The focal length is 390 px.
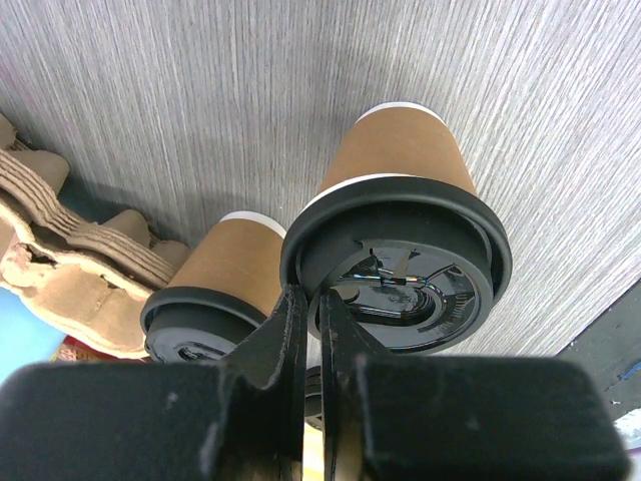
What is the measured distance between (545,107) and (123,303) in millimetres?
329

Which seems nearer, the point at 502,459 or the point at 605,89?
the point at 502,459

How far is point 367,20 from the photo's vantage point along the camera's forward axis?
0.612ft

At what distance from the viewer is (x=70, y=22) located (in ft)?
0.69

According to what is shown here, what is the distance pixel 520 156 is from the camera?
22.0cm

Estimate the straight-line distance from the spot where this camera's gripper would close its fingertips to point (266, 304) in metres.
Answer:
0.09

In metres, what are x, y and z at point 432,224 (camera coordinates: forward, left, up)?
(0.128, -0.036, 0.006)

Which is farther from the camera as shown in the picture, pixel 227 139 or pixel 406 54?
pixel 227 139

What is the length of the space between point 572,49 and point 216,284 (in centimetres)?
21.2

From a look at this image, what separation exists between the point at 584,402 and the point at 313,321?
4.53 inches

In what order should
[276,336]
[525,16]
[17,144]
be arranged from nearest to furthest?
[276,336] < [525,16] < [17,144]

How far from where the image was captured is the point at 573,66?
0.604ft

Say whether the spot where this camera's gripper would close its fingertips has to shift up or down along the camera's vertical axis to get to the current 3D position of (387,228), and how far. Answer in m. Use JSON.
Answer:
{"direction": "up", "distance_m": 0.023}

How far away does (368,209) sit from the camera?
13.1 cm

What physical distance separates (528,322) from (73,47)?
36.8 centimetres

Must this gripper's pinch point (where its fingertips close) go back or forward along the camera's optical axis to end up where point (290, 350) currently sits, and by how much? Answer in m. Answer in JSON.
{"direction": "back", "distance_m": 0.065}

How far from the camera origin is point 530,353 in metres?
0.34

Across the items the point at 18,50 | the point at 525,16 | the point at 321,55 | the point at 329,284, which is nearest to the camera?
the point at 329,284

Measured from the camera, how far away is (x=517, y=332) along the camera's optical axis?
1.074 feet

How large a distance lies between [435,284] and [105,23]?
216 millimetres

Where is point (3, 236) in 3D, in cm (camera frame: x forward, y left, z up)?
(28.4, 23.2, 0.4)

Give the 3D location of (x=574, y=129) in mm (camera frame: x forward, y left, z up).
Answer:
(204, -133, 59)

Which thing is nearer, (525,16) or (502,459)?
(502,459)

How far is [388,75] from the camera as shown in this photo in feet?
0.66

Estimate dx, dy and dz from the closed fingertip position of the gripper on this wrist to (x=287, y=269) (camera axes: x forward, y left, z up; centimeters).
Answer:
(-0.2, 0.9, 0.8)

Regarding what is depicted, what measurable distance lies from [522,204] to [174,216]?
245 millimetres

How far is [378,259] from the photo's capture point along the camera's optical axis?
0.449 ft
